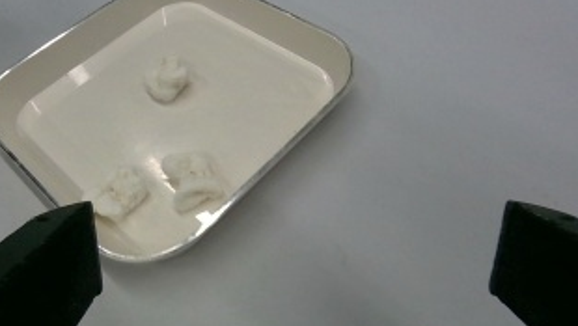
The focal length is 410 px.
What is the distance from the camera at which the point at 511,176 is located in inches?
7.16

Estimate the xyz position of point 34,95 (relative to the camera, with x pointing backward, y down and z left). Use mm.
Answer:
(-216, -38, 142)

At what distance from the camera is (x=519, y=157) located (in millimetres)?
188

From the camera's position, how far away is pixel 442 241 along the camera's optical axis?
16.5 centimetres

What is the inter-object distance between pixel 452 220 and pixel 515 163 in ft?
0.141

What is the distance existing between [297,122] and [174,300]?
99 mm

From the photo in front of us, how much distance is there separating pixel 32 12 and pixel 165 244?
0.210m

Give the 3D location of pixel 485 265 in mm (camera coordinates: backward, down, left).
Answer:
(-159, 40, -75)

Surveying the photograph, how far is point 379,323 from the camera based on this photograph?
148 mm

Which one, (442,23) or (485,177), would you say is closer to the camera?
(485,177)

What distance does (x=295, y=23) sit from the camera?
21.8cm

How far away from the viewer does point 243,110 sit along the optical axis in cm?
20.5

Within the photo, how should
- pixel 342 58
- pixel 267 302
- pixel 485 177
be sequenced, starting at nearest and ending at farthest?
1. pixel 267 302
2. pixel 485 177
3. pixel 342 58

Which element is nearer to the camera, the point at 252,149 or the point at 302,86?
the point at 252,149

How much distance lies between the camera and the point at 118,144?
19.6 cm

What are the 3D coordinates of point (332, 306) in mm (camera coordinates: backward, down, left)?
(-151, 54, -16)

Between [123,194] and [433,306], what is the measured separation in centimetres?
13.2

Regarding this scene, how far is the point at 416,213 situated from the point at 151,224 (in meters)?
0.112

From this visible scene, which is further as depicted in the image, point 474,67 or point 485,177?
point 474,67

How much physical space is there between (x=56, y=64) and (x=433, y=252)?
217 millimetres

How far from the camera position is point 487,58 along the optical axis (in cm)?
22.3

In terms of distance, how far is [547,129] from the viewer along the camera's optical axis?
0.196m

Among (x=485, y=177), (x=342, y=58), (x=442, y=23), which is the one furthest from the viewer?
(x=442, y=23)
